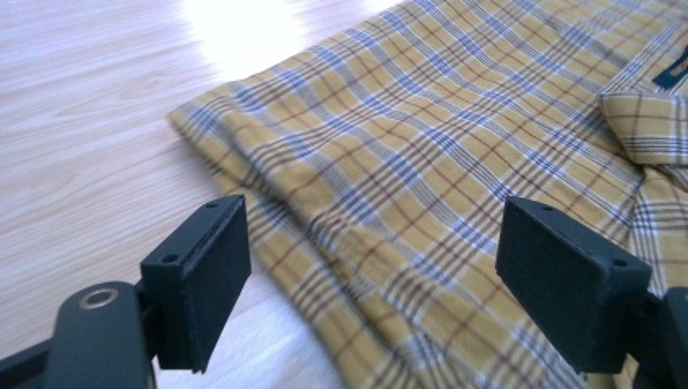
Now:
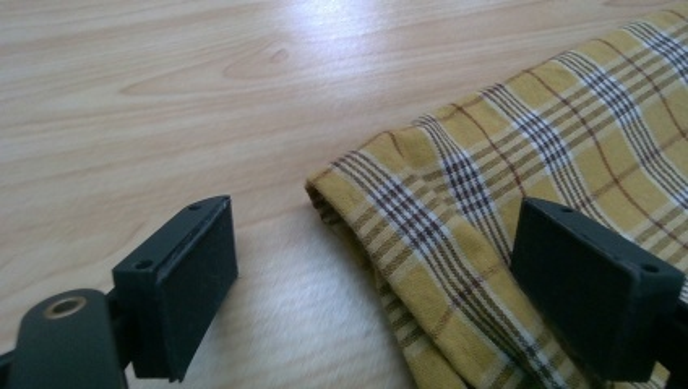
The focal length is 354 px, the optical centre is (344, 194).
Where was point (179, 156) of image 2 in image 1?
[94, 141]
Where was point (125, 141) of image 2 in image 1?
[61, 139]
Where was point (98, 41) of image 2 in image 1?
[38, 90]
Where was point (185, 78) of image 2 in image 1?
[97, 102]
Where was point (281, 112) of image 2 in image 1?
[156, 111]
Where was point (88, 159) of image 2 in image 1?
[38, 151]
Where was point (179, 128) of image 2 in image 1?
[94, 128]
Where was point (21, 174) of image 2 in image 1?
out of view
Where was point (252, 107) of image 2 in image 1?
[138, 111]
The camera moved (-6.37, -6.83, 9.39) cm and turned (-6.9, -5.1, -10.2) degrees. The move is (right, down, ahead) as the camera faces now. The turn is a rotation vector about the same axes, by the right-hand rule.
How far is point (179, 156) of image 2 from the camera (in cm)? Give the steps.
Same point in image 1: (94, 141)
Lens distortion: small
With the camera's turn undone = (94, 141) rotated by (6.9, 5.1, 10.2) degrees = (148, 61)
Disparity in y = 61 - 156 = -95 px
Pixels from centre = 61 - 194 = -133 px
Depth = (focal length * move down - pixels from centre * move ahead) / disparity = (354 * (-6.83) - (-133) * 9.39) / (-95) = (-2417.82 - (-1248.87)) / (-95) = -1168.95 / (-95) = 12.3 cm
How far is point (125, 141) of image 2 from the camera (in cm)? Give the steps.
Same point in image 1: (61, 139)
Lens distortion: small
With the camera's turn undone = (61, 139) rotated by (6.9, 5.1, 10.2) degrees = (118, 54)
Disparity in y = 54 - 141 = -87 px
Pixels from centre = 54 - 194 = -140 px
Depth = (focal length * move down - pixels from centre * move ahead) / disparity = (354 * (-6.83) - (-140) * 9.39) / (-87) = (-2417.82 - (-1314.6)) / (-87) = -1103.22 / (-87) = 12.7 cm
